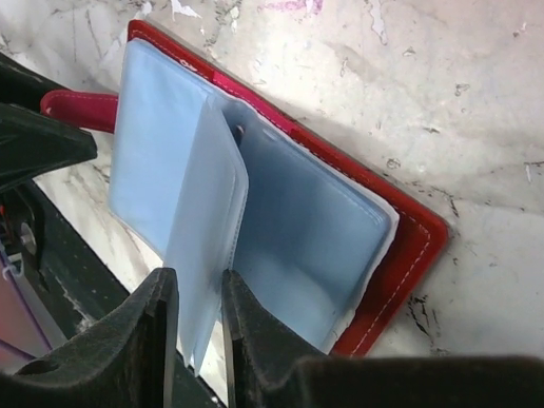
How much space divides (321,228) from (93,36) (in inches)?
6.67

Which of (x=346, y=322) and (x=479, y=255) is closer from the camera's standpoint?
(x=479, y=255)

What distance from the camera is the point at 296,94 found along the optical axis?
0.509ft

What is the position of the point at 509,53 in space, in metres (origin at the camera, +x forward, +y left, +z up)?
(0.112, -0.054, 0.034)

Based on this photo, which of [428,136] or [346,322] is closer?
[428,136]

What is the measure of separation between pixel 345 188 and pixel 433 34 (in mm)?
47

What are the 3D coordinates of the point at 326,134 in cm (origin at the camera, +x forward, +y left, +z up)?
(15.1, -1.7, 2.2)

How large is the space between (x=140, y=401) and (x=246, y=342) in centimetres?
2.2

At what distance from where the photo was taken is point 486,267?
127mm

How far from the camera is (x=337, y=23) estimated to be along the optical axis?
0.14 meters

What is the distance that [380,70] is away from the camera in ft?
0.44

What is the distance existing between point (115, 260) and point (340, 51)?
20.6cm

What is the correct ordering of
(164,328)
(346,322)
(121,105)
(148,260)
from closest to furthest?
1. (164,328)
2. (346,322)
3. (121,105)
4. (148,260)

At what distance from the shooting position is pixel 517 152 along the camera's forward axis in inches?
4.57

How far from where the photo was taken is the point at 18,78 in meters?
0.20

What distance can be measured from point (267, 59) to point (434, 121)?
0.06 m

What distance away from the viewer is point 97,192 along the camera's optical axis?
27.8 cm

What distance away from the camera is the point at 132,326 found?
90 millimetres

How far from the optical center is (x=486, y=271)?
0.13 m

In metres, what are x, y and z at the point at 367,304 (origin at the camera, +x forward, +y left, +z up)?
(0.152, -0.030, -0.033)

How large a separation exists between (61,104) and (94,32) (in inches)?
1.98

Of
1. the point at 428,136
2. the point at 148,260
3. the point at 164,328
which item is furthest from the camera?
the point at 148,260

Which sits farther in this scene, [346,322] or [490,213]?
[346,322]
